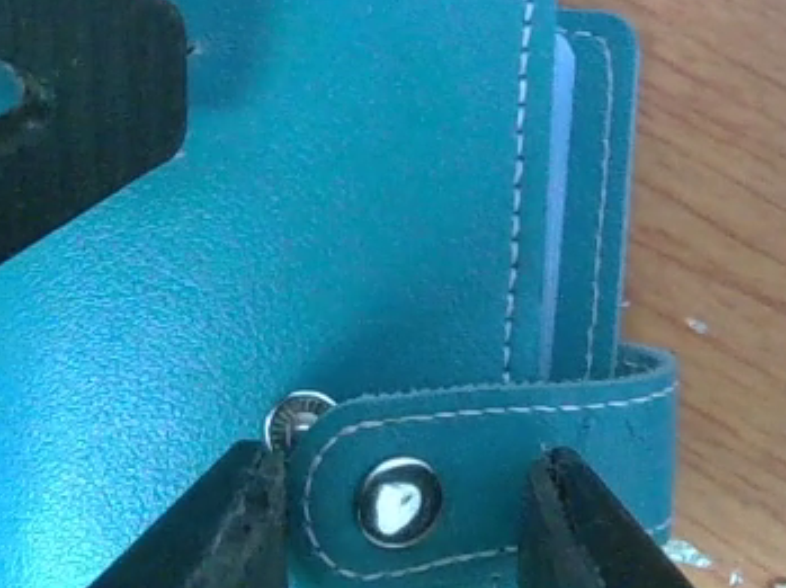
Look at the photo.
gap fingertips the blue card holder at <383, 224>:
28 millimeters
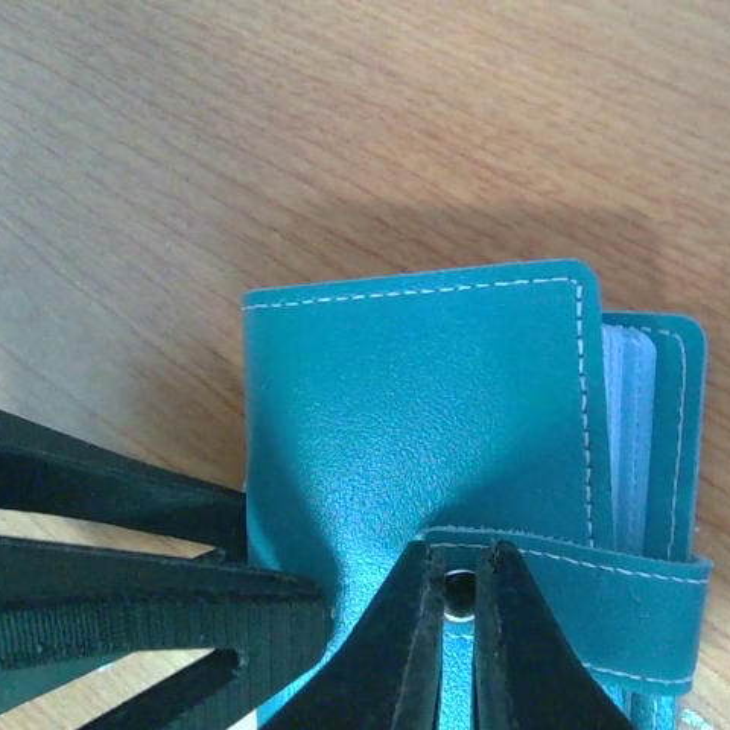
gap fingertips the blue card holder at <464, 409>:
25 millimeters
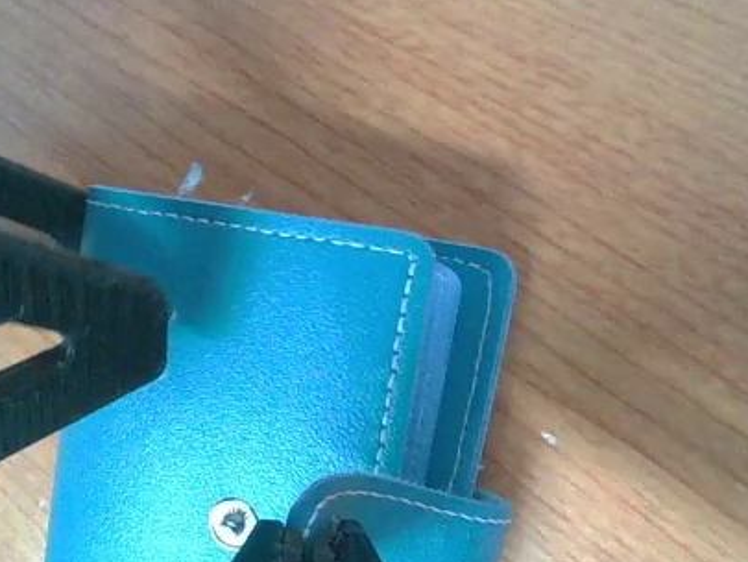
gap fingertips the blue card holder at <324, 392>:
25 millimeters
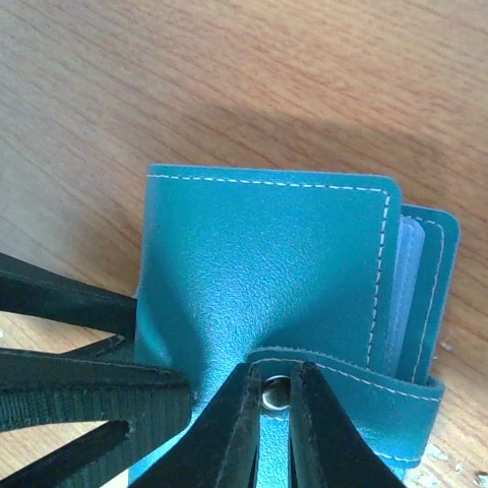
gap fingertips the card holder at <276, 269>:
26 millimeters
